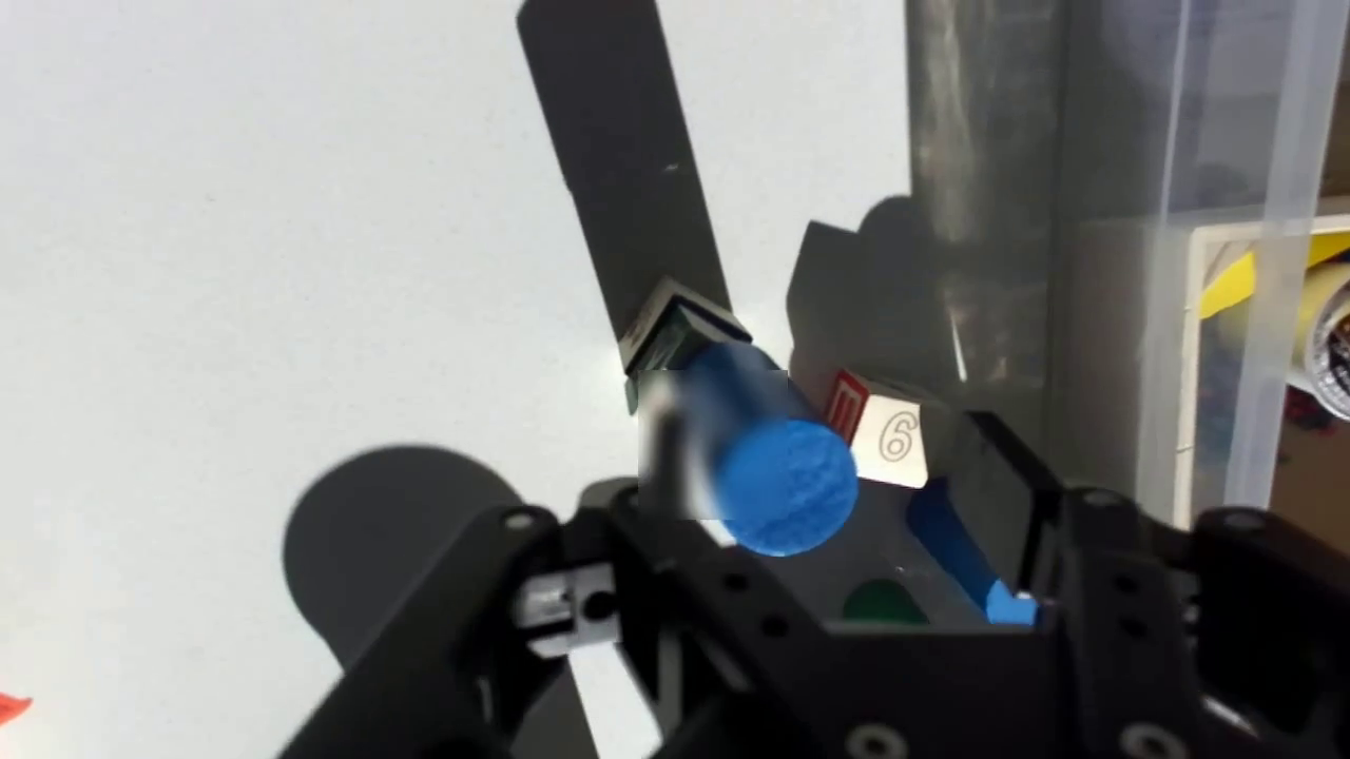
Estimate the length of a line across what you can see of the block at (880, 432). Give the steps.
Actual span ~ 3.1 cm
Edge pixels: (865, 477), (895, 389)
Apparent span = sqrt((895 - 865)**2 + (477 - 389)**2) = 93 px
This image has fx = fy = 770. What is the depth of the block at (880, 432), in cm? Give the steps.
Distance from the camera = focal length * actual span / apparent span = 770 * 3.1 / 93 = 25.7 cm
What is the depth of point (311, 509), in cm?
26.4
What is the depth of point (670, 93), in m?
0.238
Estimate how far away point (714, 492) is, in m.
0.150
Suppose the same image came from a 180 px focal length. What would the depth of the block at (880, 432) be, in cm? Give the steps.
Distance from the camera = focal length * actual span / apparent span = 180 * 3.1 / 93 = 6.0 cm
